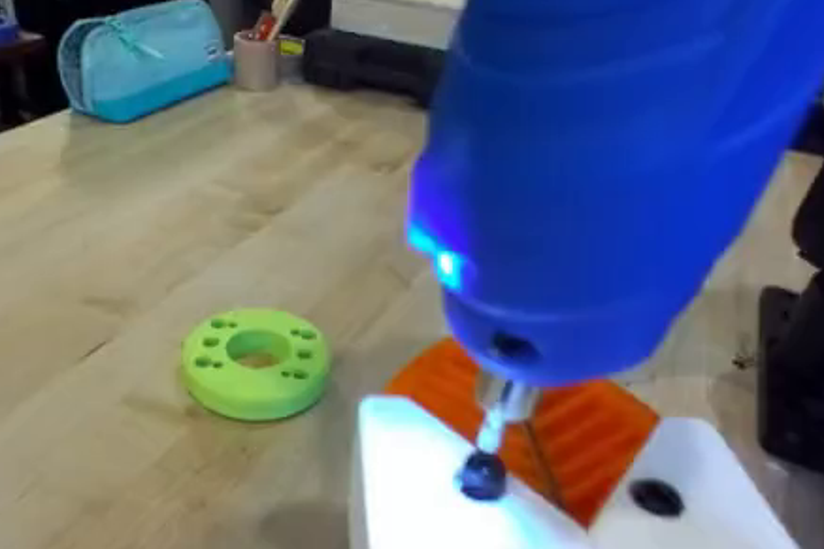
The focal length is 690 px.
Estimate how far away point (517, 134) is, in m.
0.08
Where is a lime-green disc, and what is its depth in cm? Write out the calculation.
Pixel: (253, 351)
Endpoints: (181, 365), (329, 365)
Size in pixels = 329 − 181 = 148 px
Real size ≈ 8.8 cm
Distance from the camera = focal length × real size / size in pixels = 690 × 8.8 / 148 = 41.0 cm
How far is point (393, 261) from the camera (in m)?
0.56
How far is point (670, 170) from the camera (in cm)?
8.0
